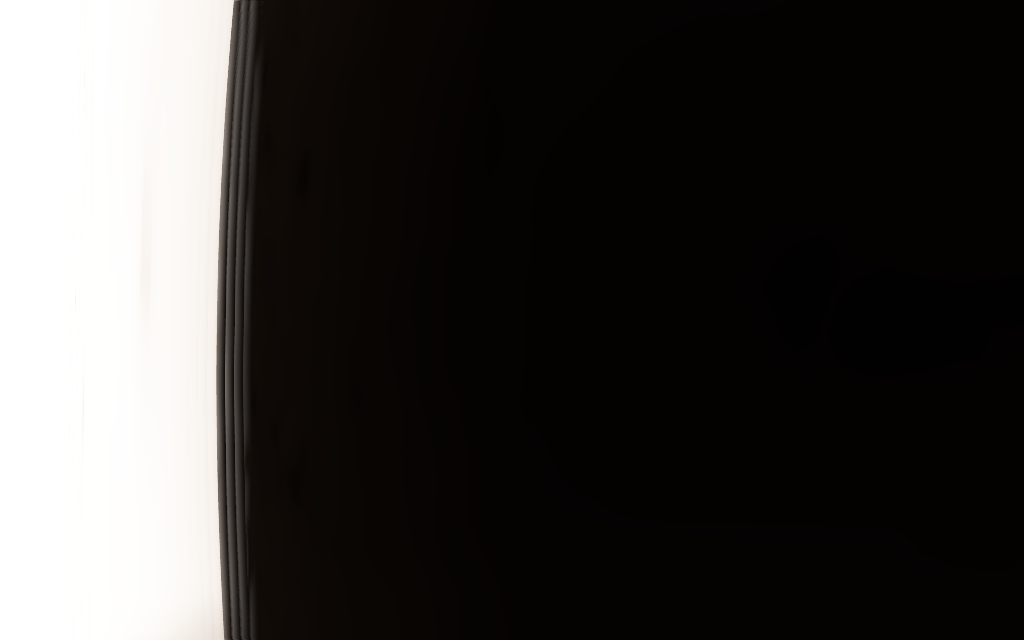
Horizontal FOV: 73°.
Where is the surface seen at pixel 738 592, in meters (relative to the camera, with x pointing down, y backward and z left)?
(0.040, -0.101, -0.033)

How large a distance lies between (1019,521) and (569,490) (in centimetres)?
7.7

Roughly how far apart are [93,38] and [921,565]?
5.88 inches

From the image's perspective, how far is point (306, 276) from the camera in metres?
0.286

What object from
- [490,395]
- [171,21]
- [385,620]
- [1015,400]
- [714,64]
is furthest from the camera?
[385,620]

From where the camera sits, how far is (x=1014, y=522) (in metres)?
0.072

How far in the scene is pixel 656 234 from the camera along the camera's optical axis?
0.382 feet

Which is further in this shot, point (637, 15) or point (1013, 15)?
point (637, 15)

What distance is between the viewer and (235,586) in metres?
0.395

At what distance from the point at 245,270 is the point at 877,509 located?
0.360 meters

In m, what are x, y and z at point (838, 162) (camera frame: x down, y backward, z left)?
(-0.020, -0.089, -0.042)

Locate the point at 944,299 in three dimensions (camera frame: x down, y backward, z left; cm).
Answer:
(-0.2, -7.8, -4.9)

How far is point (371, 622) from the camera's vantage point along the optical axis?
0.221 meters

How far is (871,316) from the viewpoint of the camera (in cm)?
8.5

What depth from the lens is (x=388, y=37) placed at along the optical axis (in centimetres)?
21.6

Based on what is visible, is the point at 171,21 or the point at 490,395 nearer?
the point at 171,21

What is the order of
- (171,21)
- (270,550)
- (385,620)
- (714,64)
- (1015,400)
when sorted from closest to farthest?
(171,21) < (1015,400) < (714,64) < (385,620) < (270,550)

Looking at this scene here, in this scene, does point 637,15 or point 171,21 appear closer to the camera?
point 171,21

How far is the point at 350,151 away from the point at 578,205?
13.5 cm

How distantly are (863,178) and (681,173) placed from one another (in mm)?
31

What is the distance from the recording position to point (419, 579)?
19.2 cm

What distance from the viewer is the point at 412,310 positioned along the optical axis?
198mm

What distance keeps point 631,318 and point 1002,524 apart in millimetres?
61
